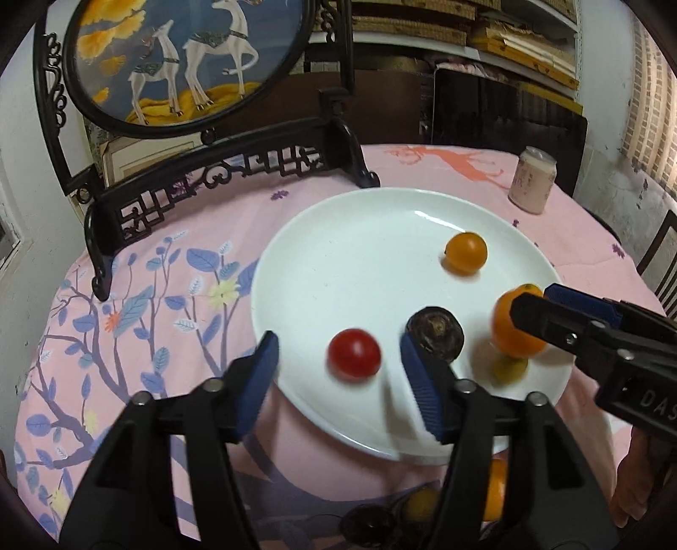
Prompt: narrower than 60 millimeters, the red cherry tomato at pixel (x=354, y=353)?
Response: yes

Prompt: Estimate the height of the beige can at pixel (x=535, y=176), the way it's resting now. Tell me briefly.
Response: I'd say 83 millimeters.

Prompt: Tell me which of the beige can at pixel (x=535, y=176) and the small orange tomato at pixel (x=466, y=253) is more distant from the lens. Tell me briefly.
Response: The beige can, I'd say.

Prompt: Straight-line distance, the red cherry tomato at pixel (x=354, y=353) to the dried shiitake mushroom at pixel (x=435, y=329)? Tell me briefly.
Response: Best guess: 54 millimeters.

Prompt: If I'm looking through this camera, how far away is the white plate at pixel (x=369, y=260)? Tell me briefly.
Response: 231 millimeters from the camera.

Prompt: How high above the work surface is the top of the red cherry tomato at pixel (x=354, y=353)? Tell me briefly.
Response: Its top is 32 millimeters up.

